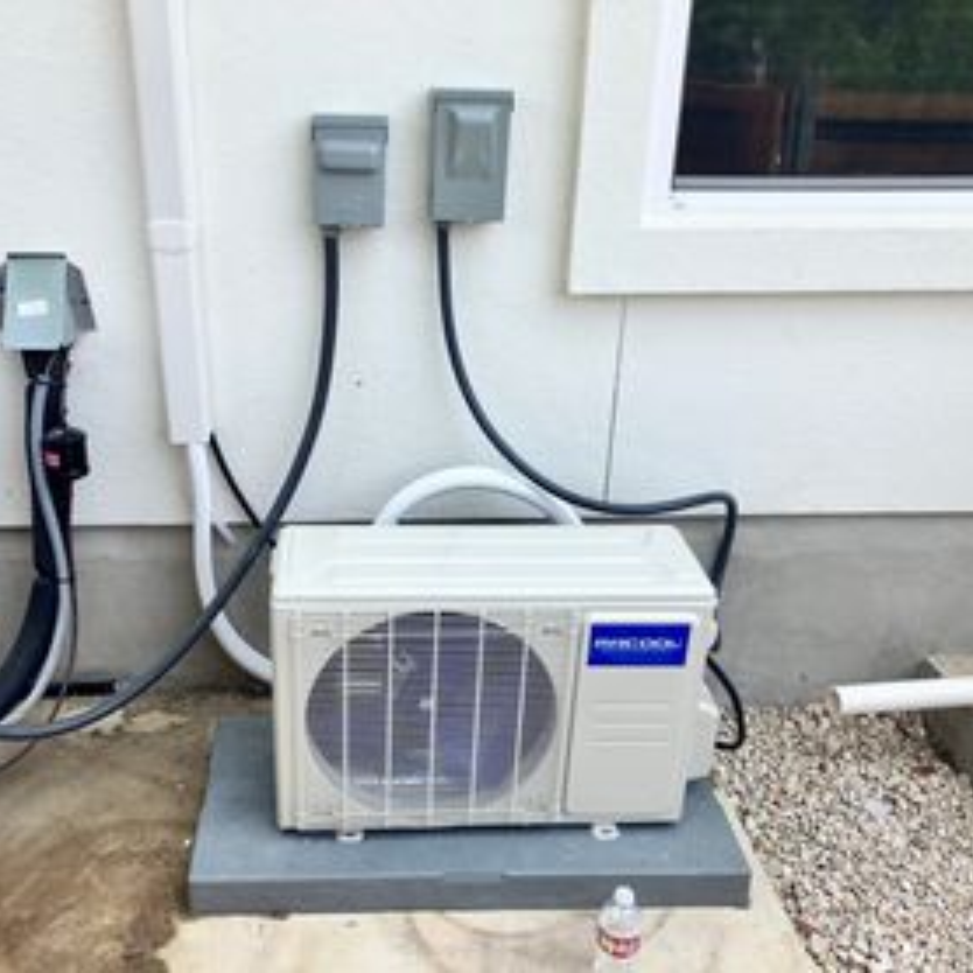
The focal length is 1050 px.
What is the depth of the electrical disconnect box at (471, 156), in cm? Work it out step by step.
Edge pixels: (471, 89), (470, 225)
Actual size ≈ 23.5 cm
Size in the image = sqrt((471 - 470)^2 + (225 - 89)^2) = 136 px
Distance from the camera = focal length * actual size / size in the image = 1050 * 23.5 / 136 = 181.4 cm
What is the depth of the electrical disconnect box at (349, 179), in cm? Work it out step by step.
Edge pixels: (348, 114), (348, 229)
Actual size ≈ 20.0 cm
Size in the image = 229 - 114 = 115 px
Distance from the camera = focal length * actual size / size in the image = 1050 * 20.0 / 115 = 182.6 cm
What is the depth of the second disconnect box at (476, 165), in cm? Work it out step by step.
Edge pixels: (471, 89), (470, 225)
Actual size ≈ 23.5 cm
Size in the image = sqrt((471 - 470)^2 + (225 - 89)^2) = 136 px
Distance from the camera = focal length * actual size / size in the image = 1050 * 23.5 / 136 = 181.4 cm
